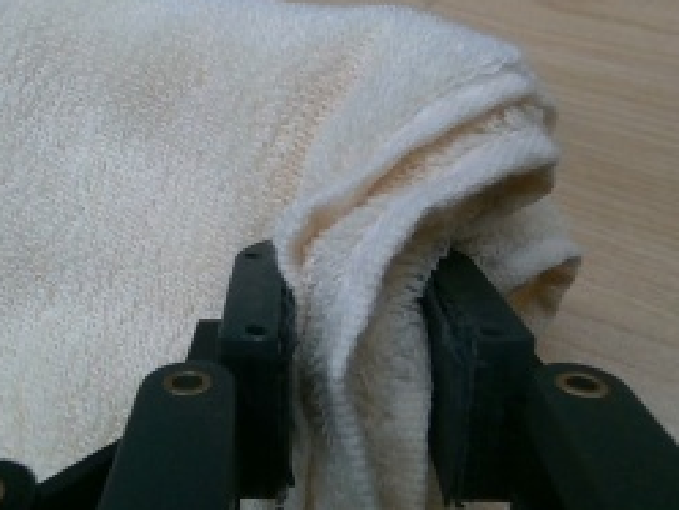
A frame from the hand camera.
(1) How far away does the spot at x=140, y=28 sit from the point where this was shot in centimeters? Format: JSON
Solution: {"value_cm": 9.5}
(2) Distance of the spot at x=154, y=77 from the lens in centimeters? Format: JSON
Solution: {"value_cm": 9.3}
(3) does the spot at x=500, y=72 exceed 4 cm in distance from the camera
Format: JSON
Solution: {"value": true}
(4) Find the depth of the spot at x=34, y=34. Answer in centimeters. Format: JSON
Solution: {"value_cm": 9.7}
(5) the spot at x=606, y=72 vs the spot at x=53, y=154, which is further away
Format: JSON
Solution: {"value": "spot at x=606, y=72"}
